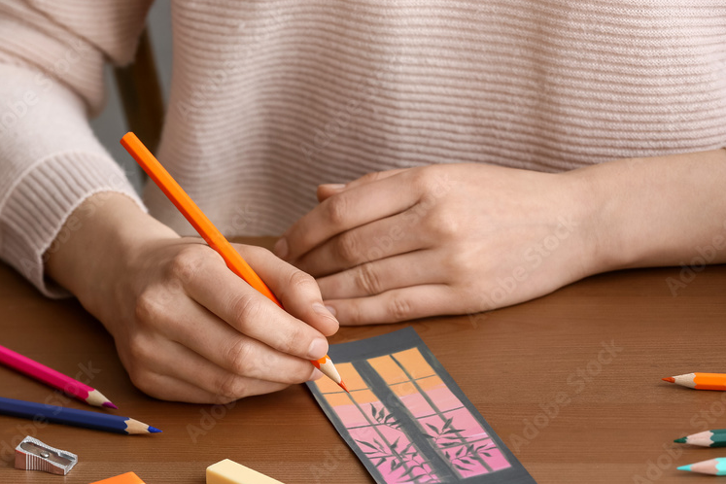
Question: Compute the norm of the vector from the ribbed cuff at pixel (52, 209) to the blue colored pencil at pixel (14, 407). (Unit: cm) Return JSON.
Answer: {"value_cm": 18.3}

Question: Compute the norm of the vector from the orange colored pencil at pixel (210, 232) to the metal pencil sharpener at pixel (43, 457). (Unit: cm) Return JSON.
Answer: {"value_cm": 15.0}

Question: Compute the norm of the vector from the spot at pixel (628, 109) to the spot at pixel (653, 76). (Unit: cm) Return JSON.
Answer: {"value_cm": 2.8}

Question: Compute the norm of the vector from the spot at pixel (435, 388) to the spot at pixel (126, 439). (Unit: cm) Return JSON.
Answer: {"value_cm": 16.9}

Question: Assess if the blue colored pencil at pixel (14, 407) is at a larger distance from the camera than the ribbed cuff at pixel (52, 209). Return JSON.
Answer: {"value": false}

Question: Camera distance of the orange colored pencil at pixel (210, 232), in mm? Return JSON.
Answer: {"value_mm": 643}

